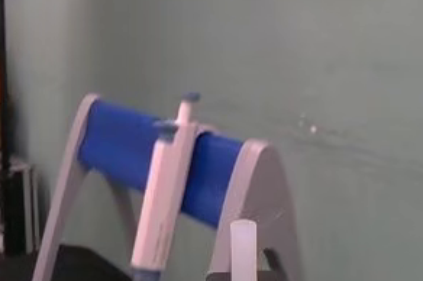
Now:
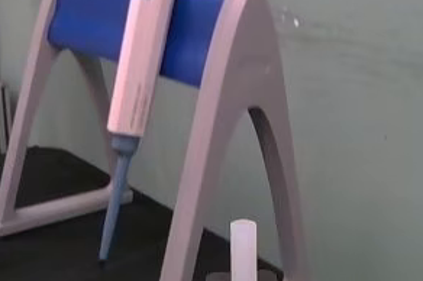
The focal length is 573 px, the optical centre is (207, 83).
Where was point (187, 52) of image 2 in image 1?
[206, 194]
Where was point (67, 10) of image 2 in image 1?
[97, 135]
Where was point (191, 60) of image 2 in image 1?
[210, 201]
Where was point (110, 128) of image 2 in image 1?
[134, 262]
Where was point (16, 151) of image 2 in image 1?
[46, 265]
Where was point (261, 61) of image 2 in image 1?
[273, 207]
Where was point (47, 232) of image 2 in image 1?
out of view
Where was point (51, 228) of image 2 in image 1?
out of view
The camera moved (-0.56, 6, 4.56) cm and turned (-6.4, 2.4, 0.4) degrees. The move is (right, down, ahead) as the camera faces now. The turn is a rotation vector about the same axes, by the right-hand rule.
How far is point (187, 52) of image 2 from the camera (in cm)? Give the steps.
Match in image 1: (206, 194)
Lens distortion: small
Corrected for the turn = (206, 194) rotated by (6.4, -2.4, -0.4) degrees = (183, 129)
Parallax in y = 129 - 52 = 77 px
Pixels from centre = 129 - 83 = 46 px
Depth = (focal length * move down - pixels from centre * move ahead) / parallax = (573 * 6 - 46 * 4.56) / 77 = (3438 - 209.76) / 77 = 3228.24 / 77 = 41.9 cm
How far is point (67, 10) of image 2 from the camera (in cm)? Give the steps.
Match in image 1: (97, 135)
Lens distortion: small
Corrected for the turn = (97, 135) rotated by (6.4, -2.4, -0.4) degrees = (73, 72)
Parallax in y = 72 - 10 = 62 px
Pixels from centre = 72 - 83 = -11 px
Depth = (focal length * move down - pixels from centre * move ahead) / parallax = (573 * 6 - (-11) * 4.56) / 62 = (3438 - (-50.16)) / 62 = 3488.16 / 62 = 56.3 cm
